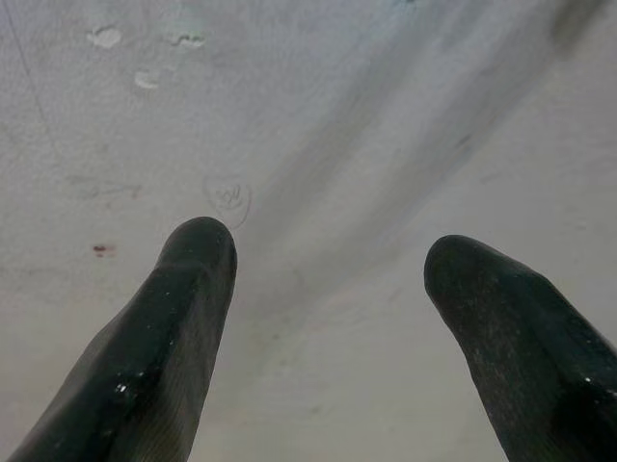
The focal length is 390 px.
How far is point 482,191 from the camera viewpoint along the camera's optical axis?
24.3cm

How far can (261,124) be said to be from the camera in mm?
221

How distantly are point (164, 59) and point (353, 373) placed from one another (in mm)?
292

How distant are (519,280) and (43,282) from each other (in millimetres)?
336

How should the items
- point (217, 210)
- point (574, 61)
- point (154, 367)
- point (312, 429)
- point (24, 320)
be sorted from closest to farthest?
point (154, 367) → point (574, 61) → point (217, 210) → point (24, 320) → point (312, 429)

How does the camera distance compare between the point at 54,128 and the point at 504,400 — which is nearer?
the point at 504,400

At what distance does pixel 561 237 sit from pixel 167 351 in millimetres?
275

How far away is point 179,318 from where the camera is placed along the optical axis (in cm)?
6.6

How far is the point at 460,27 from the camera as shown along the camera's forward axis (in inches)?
7.48

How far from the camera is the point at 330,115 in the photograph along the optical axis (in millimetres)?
218

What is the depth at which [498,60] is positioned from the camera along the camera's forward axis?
0.198 metres

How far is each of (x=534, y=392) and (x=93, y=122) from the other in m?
0.242

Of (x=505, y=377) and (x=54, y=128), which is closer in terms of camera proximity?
(x=505, y=377)

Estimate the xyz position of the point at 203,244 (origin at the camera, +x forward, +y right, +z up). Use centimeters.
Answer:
(8.1, -2.2, -0.3)

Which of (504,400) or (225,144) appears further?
(225,144)

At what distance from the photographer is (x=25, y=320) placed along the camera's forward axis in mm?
327

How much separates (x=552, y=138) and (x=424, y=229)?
0.296 feet

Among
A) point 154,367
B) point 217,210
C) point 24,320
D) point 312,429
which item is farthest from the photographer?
point 312,429

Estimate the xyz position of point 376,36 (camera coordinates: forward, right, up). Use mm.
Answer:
(193, 32, 96)

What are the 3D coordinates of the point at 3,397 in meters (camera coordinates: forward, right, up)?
(0.400, -0.315, -0.171)

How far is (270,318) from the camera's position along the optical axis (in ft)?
1.045

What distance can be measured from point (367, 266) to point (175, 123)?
0.519ft

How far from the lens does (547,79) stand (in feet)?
0.664
